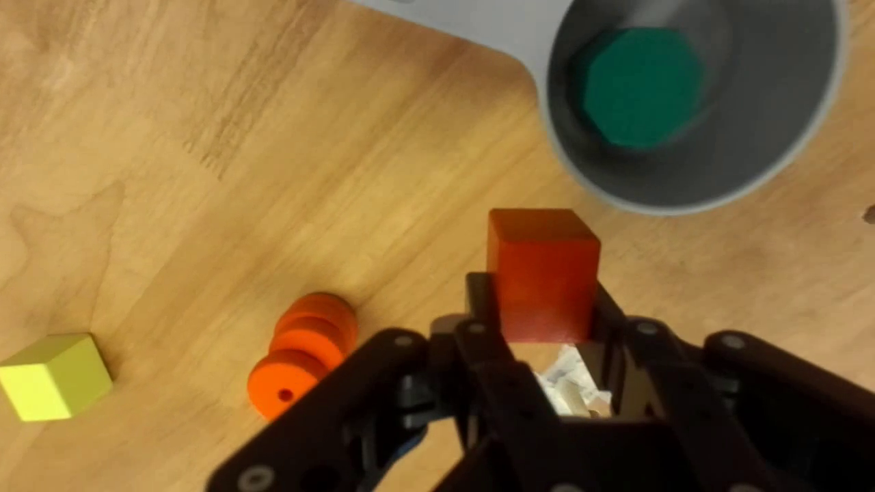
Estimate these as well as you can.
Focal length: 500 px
- How wide does the hand have to open to take the orange block at pixel (547, 279)?
- 2.9 centimeters
- Compare the depth of the green block at pixel (643, 89) and the orange block at pixel (547, 279). Which is farther?
- the green block
- In the real world, how wide is the green block at pixel (643, 89)?
- 3.9 centimeters
- Actual length of the orange block at pixel (547, 279), please.
- 4.3 centimeters
- Looking at this photo, what's the depth of the grey cup at pixel (673, 206)?
- 16.6 centimeters
